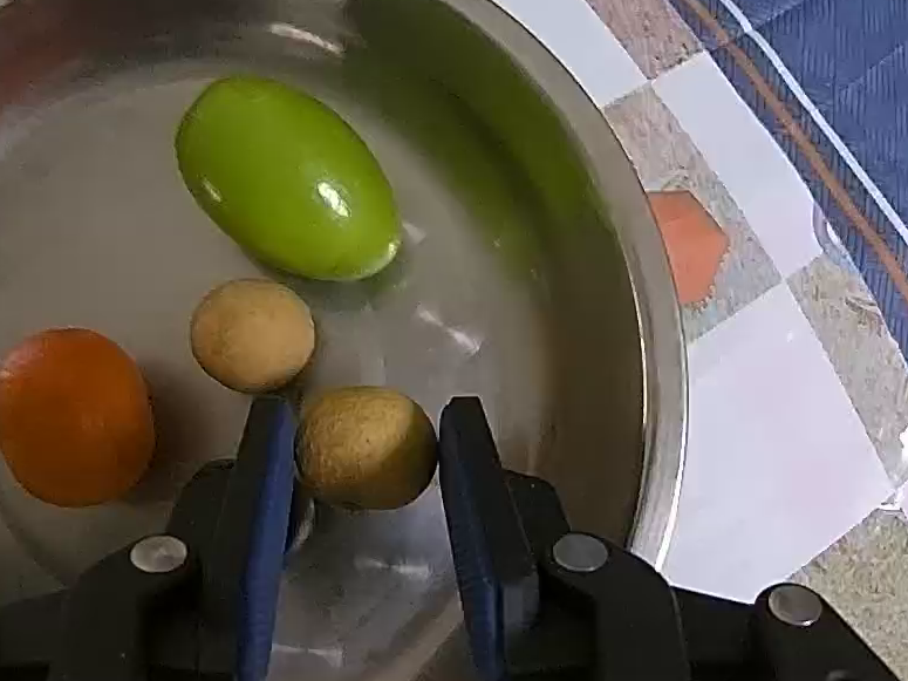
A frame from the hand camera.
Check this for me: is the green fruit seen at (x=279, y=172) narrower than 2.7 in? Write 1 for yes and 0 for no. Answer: 1
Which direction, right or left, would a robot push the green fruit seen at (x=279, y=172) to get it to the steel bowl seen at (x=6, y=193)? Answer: left
